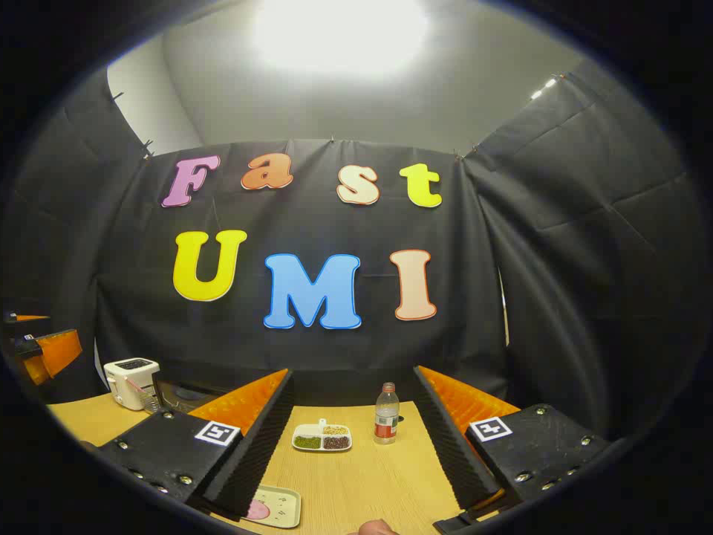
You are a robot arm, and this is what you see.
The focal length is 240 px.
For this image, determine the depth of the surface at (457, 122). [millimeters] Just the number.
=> 1351
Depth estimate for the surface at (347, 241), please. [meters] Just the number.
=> 0.905
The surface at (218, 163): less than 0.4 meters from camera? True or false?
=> false
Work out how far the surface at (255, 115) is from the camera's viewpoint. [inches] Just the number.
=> 73.2
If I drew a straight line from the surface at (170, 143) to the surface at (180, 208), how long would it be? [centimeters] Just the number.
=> 186.3
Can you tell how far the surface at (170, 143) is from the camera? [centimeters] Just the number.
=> 162.1
